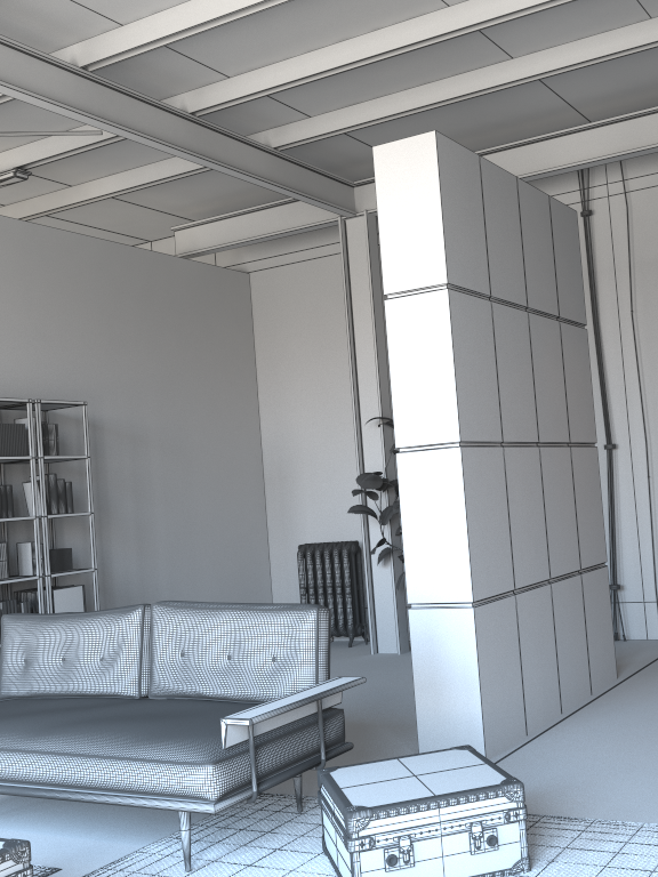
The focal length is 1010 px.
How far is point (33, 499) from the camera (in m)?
7.34
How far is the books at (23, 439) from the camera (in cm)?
740.0
